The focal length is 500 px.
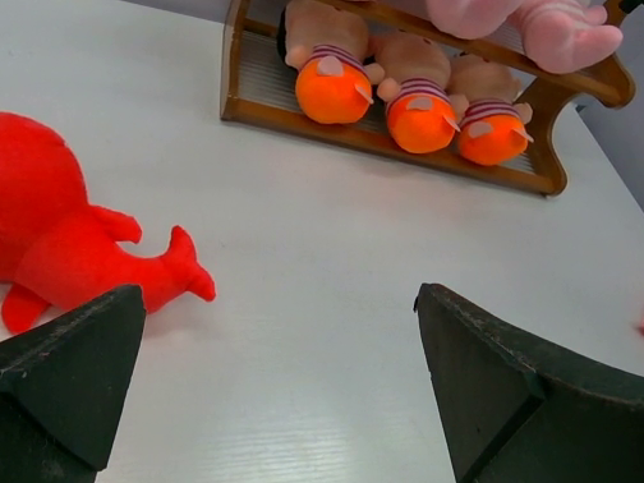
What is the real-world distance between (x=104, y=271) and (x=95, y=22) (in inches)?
14.71

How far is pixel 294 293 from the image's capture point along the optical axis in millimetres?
470

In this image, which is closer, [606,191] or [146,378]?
[146,378]

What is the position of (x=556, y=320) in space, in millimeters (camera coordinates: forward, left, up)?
(596, -274, -92)

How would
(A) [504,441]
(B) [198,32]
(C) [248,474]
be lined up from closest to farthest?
1. (A) [504,441]
2. (C) [248,474]
3. (B) [198,32]

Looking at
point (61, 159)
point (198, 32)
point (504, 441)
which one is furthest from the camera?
point (198, 32)

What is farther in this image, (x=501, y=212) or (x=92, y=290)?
(x=501, y=212)

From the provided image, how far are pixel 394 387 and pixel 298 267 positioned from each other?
142 millimetres

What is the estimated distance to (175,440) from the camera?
358mm

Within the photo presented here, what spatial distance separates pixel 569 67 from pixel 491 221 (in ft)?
0.653

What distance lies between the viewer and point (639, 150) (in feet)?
2.939

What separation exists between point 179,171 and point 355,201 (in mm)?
199

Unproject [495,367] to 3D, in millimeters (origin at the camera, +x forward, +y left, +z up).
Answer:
(94, -32, -23)

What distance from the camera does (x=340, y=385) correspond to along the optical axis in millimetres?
437

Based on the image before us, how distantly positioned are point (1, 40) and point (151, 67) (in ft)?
0.493

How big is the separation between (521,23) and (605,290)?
35.6cm

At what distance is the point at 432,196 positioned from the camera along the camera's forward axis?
2.074 ft

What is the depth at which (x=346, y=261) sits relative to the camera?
1.698ft

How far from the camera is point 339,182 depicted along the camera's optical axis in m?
0.579

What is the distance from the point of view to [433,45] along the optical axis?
603 millimetres

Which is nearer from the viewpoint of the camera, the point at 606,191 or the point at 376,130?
the point at 376,130

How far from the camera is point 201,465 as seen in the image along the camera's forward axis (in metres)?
0.356

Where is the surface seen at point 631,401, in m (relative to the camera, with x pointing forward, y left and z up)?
(0.062, -0.038, -0.019)
